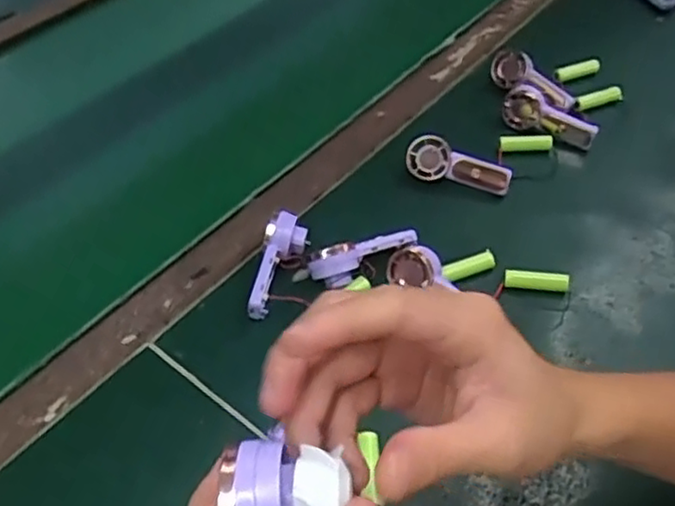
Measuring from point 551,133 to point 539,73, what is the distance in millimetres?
71

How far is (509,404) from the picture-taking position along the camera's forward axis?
261mm

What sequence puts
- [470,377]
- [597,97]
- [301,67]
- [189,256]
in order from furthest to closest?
[301,67] → [597,97] → [189,256] → [470,377]

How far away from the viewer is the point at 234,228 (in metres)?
0.611

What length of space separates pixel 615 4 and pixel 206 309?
599 mm

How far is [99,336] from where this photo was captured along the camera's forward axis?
21.33 inches

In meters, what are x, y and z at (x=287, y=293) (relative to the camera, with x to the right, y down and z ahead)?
(-0.040, 0.032, 0.554)

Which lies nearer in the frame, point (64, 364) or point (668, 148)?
point (64, 364)

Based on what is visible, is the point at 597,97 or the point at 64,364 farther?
the point at 597,97

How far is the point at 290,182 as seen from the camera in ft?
2.081

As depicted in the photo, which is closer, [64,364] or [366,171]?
[64,364]

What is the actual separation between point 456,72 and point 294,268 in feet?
1.053

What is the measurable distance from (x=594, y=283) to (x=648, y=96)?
0.256m

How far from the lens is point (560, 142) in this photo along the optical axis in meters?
0.651

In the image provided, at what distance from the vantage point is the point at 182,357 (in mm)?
519

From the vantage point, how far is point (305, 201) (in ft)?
2.086

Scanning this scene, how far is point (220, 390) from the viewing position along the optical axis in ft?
1.632

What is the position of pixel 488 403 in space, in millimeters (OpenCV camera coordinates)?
(57, 57, 260)

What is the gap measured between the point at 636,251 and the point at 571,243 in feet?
0.191

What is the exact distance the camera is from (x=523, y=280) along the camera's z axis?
1.798 feet

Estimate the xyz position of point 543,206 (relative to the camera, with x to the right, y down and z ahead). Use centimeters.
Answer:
(18.3, -4.2, 60.5)

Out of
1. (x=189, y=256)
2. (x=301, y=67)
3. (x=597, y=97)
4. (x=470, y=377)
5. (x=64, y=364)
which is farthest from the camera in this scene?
(x=301, y=67)

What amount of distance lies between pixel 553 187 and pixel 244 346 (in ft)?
1.032
